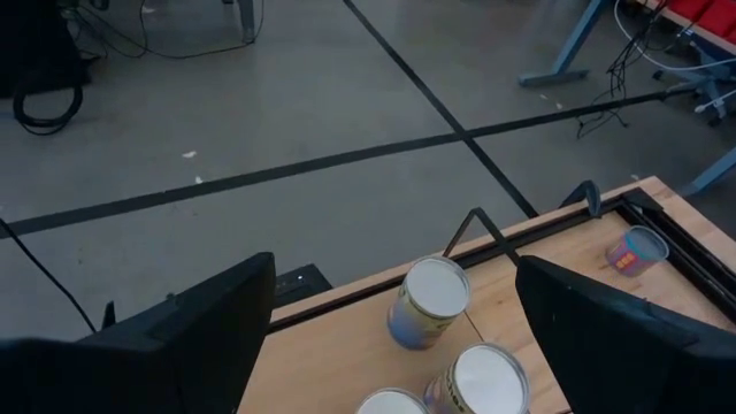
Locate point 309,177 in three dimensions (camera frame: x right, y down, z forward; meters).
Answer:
(-0.290, -0.158, 1.783)

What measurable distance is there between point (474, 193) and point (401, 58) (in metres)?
1.317

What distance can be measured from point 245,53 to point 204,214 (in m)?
1.318

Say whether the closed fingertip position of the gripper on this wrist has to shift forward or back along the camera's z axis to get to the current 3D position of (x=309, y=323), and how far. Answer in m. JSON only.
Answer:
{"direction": "forward", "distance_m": 0.318}

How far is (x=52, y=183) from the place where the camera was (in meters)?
1.510

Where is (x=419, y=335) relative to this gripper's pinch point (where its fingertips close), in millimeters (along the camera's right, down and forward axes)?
(41, 112, 283)

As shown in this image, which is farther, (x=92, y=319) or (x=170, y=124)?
(x=170, y=124)

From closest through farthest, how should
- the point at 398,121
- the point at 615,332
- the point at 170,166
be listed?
the point at 615,332 → the point at 170,166 → the point at 398,121

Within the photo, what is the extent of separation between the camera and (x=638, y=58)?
3378mm

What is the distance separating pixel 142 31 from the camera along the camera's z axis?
91.08 inches

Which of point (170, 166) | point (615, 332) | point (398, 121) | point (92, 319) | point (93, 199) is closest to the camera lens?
point (615, 332)

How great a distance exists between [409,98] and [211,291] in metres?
2.436

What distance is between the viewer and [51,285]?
125.8 cm

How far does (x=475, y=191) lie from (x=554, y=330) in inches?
75.24

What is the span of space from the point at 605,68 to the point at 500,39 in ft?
3.076

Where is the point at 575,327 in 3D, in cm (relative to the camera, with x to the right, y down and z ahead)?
(4.6, 2.6, 8.3)

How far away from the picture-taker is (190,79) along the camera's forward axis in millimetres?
2098

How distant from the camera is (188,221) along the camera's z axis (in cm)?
151.1

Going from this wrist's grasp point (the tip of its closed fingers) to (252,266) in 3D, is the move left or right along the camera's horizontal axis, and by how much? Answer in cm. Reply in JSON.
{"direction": "left", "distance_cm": 4.0}

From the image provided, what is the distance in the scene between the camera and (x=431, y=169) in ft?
6.487

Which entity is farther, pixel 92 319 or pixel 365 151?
pixel 365 151

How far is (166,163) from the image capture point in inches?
66.22

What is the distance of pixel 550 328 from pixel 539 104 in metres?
2.895

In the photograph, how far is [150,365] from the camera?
0.174 feet

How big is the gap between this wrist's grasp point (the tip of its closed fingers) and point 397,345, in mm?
347

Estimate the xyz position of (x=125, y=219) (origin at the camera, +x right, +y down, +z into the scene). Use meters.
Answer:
(-0.971, 0.033, 1.466)
